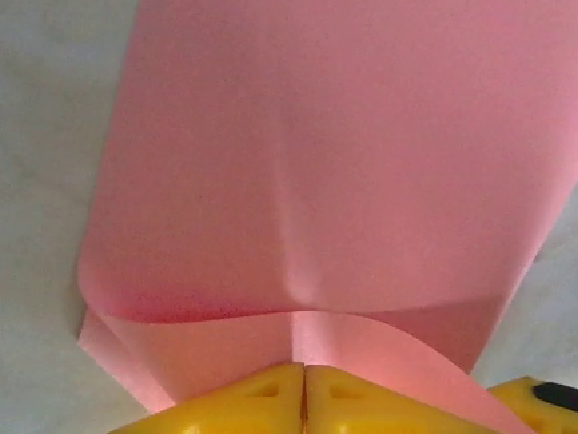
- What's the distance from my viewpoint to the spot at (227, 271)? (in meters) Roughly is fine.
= 0.08
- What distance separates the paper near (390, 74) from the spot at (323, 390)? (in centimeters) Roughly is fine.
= 5
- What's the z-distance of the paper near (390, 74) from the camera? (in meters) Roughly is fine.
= 0.08
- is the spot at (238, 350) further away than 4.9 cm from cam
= Yes
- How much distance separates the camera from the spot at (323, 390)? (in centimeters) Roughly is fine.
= 8
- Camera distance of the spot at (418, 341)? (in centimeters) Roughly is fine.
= 11
